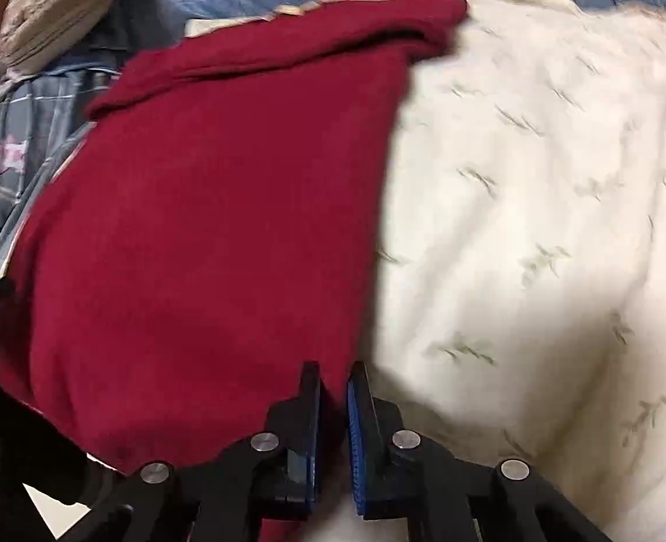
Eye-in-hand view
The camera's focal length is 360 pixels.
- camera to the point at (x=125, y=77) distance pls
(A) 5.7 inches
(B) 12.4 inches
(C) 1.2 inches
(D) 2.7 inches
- B
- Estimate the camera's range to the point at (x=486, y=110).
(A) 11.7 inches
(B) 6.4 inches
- B
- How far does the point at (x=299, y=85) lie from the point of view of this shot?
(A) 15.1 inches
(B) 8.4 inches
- B
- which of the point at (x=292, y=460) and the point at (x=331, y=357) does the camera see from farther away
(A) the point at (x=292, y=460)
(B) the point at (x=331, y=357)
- B
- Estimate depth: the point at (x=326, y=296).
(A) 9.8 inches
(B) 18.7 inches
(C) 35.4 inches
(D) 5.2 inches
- D
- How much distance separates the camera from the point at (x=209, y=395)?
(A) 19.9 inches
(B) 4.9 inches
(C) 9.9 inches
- B
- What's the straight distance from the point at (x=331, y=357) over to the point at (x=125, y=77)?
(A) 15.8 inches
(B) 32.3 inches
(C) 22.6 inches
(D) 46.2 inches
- A
